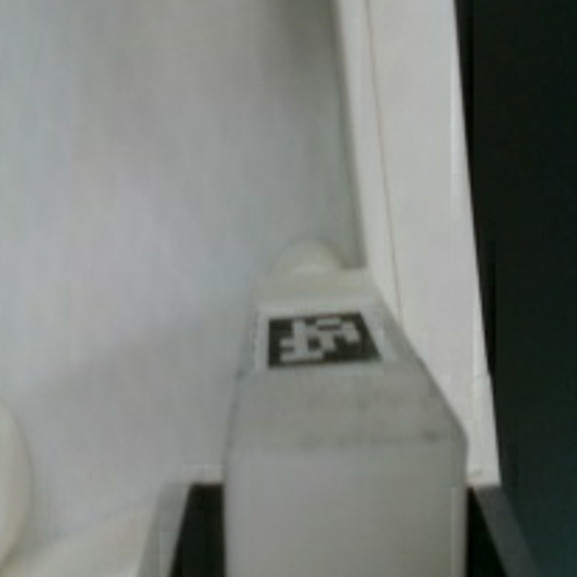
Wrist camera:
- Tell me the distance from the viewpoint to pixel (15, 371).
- Somewhere near 147 mm.
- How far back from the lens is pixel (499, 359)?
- Approximately 145 mm.
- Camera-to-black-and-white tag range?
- The depth is 81 mm.
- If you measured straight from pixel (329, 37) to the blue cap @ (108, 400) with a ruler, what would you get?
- I don't see the blue cap anywhere in the frame.
